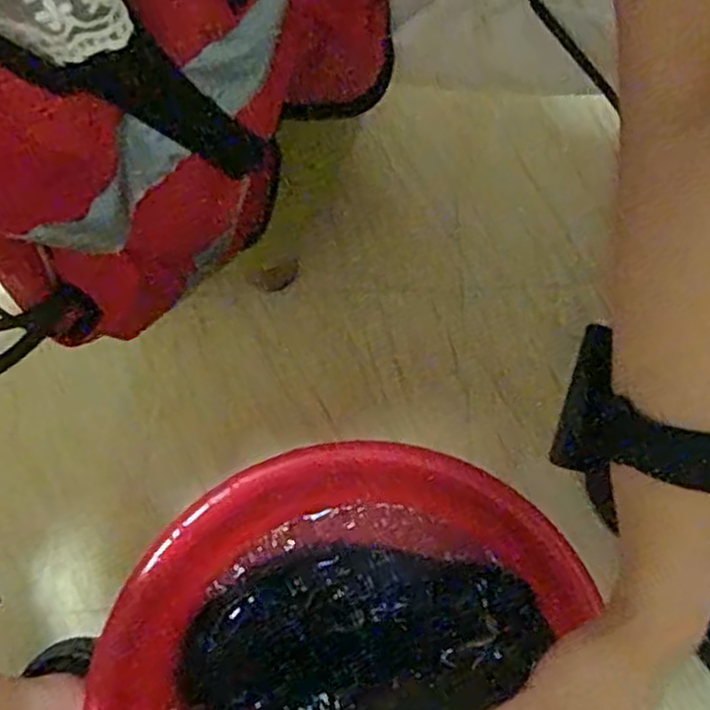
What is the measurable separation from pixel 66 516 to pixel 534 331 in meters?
0.465

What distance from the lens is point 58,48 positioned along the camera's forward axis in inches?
9.33

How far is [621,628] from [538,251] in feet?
1.683

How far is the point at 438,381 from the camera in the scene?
0.736 metres

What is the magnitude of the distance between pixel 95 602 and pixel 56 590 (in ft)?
0.114

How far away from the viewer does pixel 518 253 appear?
2.513 ft

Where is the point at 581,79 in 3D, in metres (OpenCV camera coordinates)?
(0.114, -0.135, 0.379)

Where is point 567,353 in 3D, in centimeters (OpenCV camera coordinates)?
(21.0, 0.0, 72.5)

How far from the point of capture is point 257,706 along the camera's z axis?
0.570 metres

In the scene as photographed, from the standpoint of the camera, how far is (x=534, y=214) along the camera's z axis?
30.55 inches

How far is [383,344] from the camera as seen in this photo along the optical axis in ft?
2.479

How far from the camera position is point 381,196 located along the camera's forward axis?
798 mm

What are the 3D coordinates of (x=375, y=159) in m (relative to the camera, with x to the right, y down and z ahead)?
(0.027, -0.198, 0.805)

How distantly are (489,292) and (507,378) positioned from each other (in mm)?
92

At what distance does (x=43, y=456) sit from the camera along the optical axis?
73.5cm

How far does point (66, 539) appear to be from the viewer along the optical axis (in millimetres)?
703
